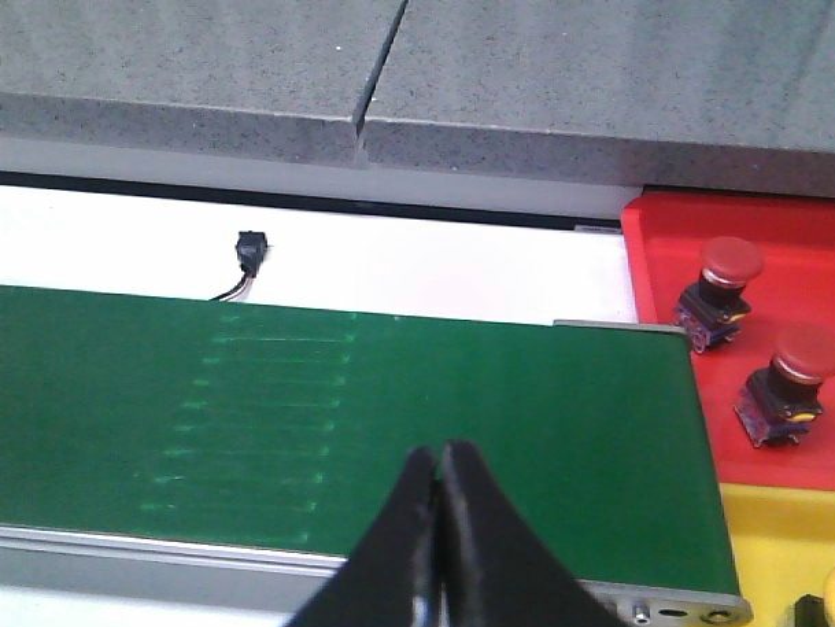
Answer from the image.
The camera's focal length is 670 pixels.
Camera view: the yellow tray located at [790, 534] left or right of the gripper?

right

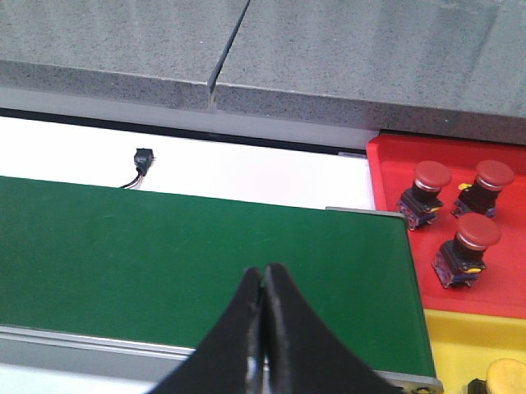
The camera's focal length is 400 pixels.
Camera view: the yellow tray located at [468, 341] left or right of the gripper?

right

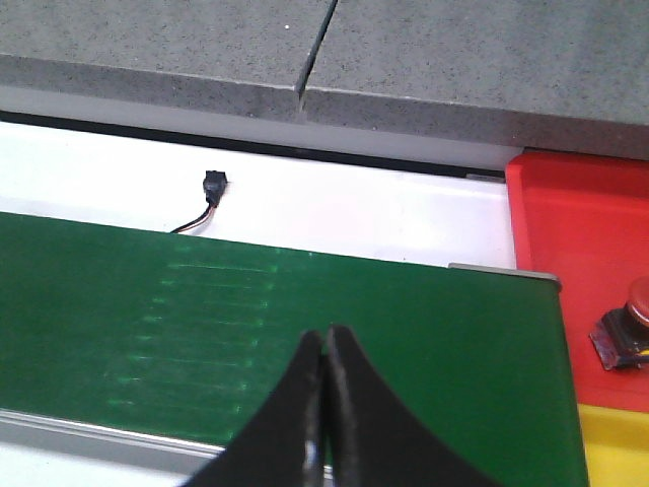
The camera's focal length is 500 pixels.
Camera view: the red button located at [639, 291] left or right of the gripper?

right

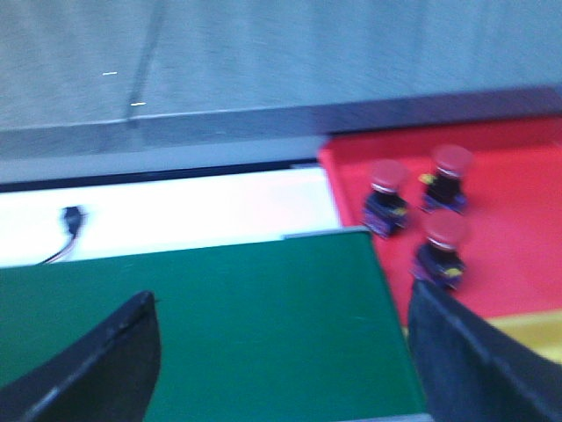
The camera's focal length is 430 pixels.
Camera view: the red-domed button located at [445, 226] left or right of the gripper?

right

